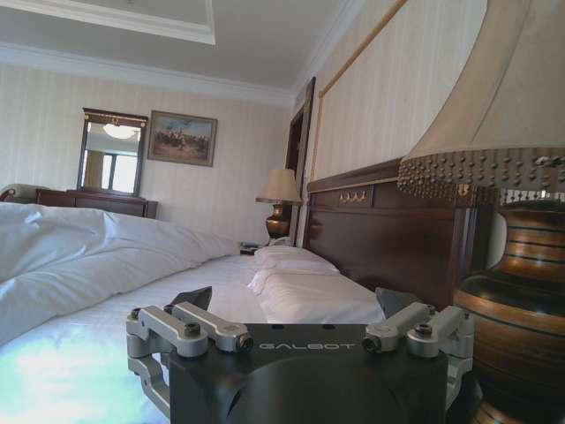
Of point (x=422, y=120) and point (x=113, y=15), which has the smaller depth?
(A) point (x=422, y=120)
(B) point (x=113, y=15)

(A) point (x=422, y=120)

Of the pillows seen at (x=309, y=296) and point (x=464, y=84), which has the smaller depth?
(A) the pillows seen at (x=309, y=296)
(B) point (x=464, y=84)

(B) point (x=464, y=84)

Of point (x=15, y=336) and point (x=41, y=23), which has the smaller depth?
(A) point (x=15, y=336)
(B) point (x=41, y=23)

(A) point (x=15, y=336)

